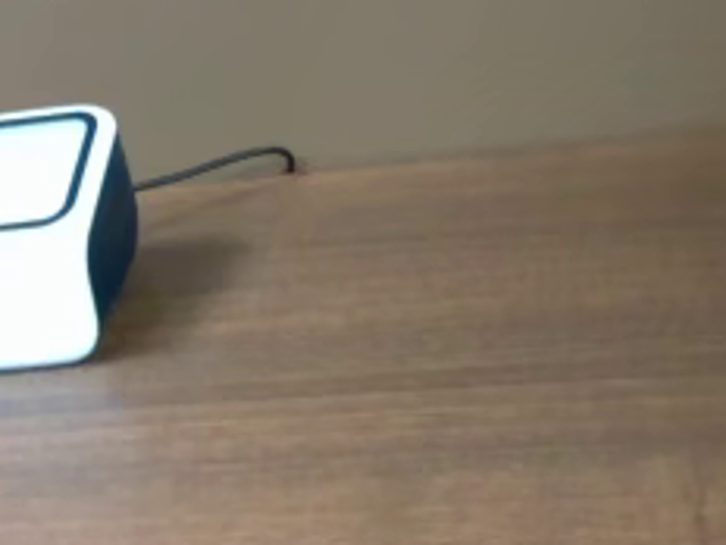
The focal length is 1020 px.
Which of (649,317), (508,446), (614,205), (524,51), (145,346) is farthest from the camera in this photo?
(524,51)

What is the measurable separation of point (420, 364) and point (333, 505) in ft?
0.281

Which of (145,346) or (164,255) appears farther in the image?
(164,255)

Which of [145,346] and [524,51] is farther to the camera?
[524,51]

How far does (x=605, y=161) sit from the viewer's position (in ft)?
1.906

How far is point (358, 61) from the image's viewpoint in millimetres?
600

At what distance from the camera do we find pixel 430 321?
1.544 ft

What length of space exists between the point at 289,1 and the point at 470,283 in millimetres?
210

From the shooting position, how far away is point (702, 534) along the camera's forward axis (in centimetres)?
33.4

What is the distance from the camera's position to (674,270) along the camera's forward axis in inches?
18.54

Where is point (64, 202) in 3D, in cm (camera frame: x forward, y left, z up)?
(48.3, 14.0, 3.4)

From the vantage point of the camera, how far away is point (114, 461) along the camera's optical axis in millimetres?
418

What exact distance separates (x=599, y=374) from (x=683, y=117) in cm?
24.9

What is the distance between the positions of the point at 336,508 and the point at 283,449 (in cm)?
4.3

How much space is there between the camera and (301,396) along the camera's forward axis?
1.431 ft

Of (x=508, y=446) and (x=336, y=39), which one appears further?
(x=336, y=39)

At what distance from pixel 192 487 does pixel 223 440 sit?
2.8cm

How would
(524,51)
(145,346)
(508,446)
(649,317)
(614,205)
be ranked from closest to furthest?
(508,446) < (649,317) < (145,346) < (614,205) < (524,51)

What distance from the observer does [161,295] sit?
20.84 inches

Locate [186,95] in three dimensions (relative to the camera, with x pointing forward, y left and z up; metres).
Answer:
(0.622, 0.107, 0.109)

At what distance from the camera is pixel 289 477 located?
15.43 inches

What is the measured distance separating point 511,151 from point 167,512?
0.323 m

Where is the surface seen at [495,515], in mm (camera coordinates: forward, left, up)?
(357, -47, -83)
